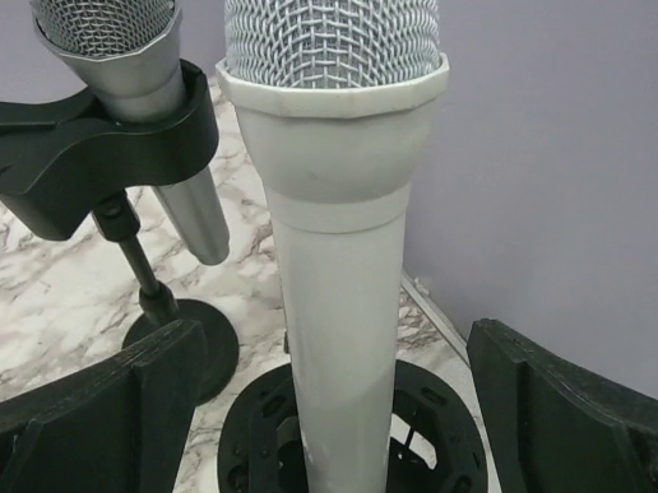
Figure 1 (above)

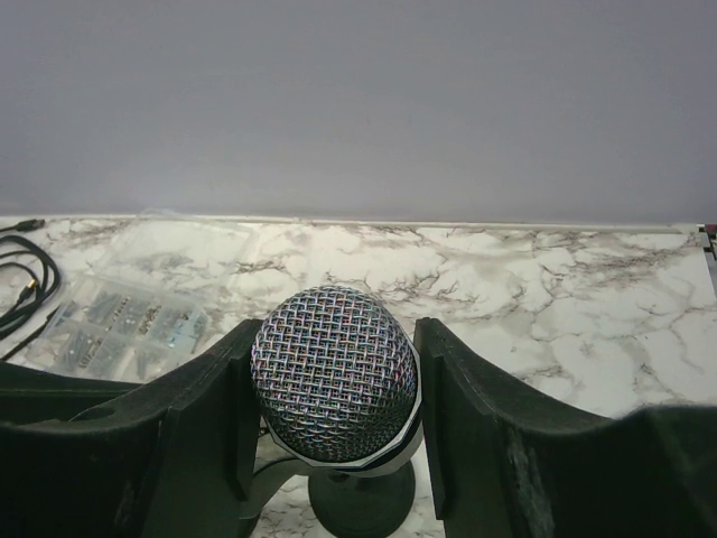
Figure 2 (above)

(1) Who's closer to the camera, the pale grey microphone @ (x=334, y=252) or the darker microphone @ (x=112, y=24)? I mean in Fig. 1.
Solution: The pale grey microphone.
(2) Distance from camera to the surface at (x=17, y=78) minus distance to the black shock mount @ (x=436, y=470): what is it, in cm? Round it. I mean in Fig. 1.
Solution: 34 centimeters.
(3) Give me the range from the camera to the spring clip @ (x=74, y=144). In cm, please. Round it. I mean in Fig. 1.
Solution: 21 centimeters.
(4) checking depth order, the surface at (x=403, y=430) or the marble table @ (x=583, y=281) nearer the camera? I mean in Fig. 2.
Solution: The surface at (x=403, y=430).
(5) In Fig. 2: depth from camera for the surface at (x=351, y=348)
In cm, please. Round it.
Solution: 11 centimeters.
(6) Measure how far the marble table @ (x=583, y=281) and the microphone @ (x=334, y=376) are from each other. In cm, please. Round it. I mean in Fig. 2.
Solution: 50 centimeters.
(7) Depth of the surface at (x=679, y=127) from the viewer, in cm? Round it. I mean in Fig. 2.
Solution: 43 centimeters.
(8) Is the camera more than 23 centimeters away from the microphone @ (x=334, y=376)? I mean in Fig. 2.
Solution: No.
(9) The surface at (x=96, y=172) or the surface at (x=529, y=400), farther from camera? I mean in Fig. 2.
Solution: The surface at (x=96, y=172).
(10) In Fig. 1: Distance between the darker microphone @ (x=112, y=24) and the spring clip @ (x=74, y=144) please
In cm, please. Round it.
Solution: 6 centimeters.
